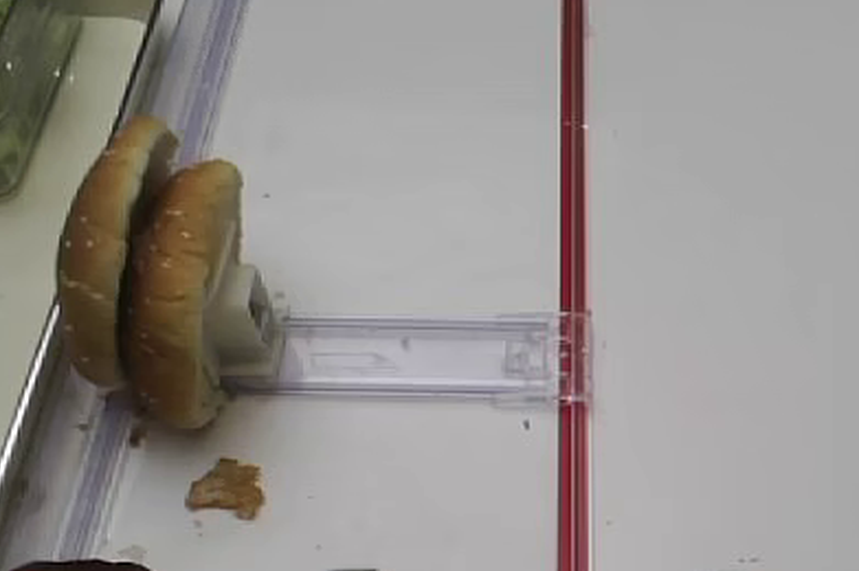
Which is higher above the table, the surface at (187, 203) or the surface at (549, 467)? surface at (187, 203)
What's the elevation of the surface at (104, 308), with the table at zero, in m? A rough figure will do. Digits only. 0.07
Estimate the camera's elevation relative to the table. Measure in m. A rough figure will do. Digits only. 0.33
